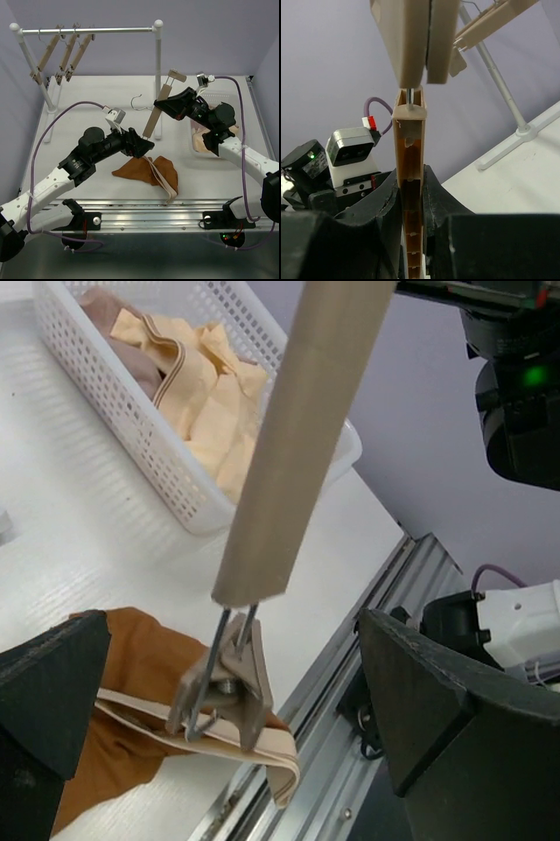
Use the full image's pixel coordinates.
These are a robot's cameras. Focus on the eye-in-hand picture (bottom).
(1) How far from the camera would you say the surface at <178, 443> is?
A) 638 mm
B) 1090 mm
C) 373 mm
D) 218 mm
Solution: C
(2) Identify the one closer to the camera: the surface at <155, 645> or the surface at <554, 673>.
A) the surface at <554, 673>
B) the surface at <155, 645>
Solution: B
(3) Estimate how far the surface at <411, 438> lies from the surface at <0, 453> in the physical scene.
A) 244 mm
B) 569 mm
C) 373 mm
D) 160 mm
Solution: B
(4) how far the surface at <554, 673> from the surface at <178, 443>
A) 1542 mm
B) 707 mm
Solution: B
(5) the depth at the surface at <10, 340>?
A) 434 mm
B) 1294 mm
C) 749 mm
Solution: A
(6) For this image, determine the depth of the surface at <118, 377>.
A) 367 mm
B) 633 mm
C) 213 mm
D) 123 mm
Solution: A
(7) If I'm looking through this camera, how far away is the surface at <411, 438>?
A) 415 mm
B) 1255 mm
C) 722 mm
Solution: C
(8) distance from camera to the surface at <0, 453>?
A) 616 mm
B) 382 mm
C) 237 mm
D) 147 mm
Solution: B
